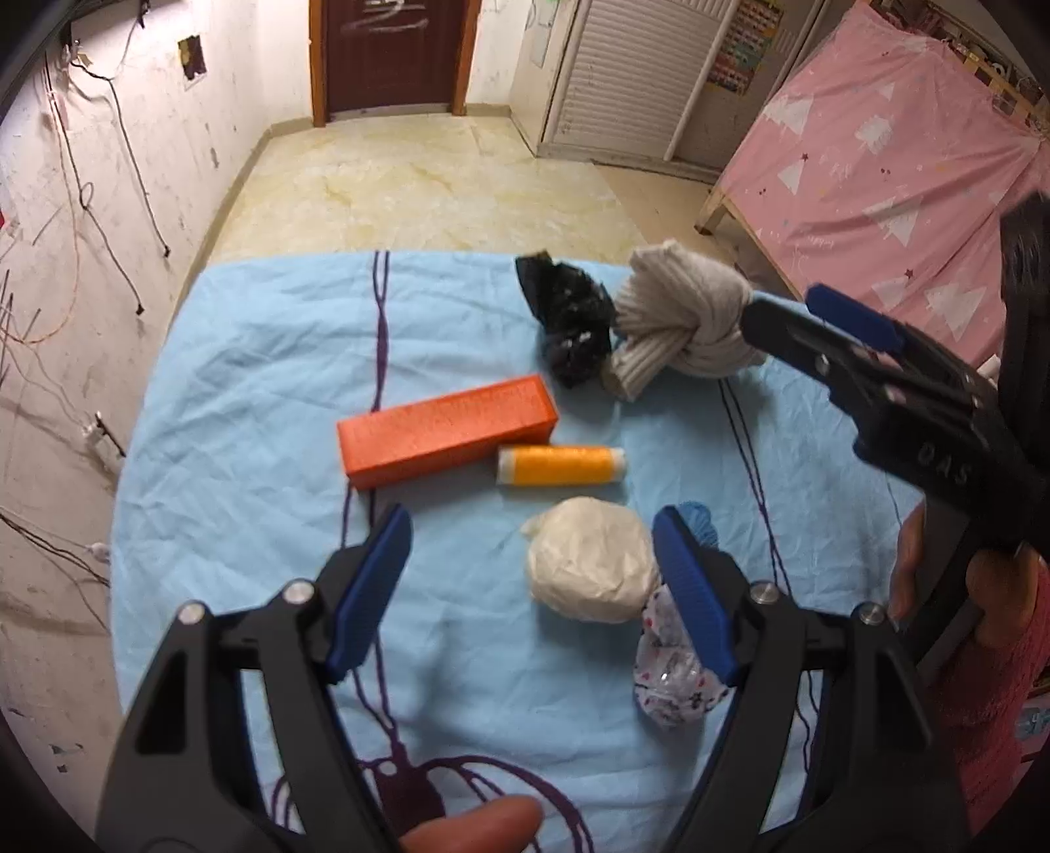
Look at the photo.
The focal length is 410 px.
teleop here, will the orange box at pixel (402, 442) fit between the pads at 5.2 cm open? Answer yes or no.
Answer: Yes.
How far does the orange box at pixel (402, 442) extend at its longest? Use a full sentence.
Answer: The longest measurement of the orange box at pixel (402, 442) is around 9 cm.
Which object lies further away from the lens, the orange box at pixel (402, 442) or the grey cloth at pixel (680, 303)? Use a full sentence.
Answer: Given the orange box at pixel (402, 442) and the grey cloth at pixel (680, 303), the farther one from the lens is the grey cloth.
At what distance from the camera does the yellow spool at pixel (526, 463) appear? Use a full sentence.
Answer: Relative to the camera, the yellow spool at pixel (526, 463) sits at a depth of 17 cm.
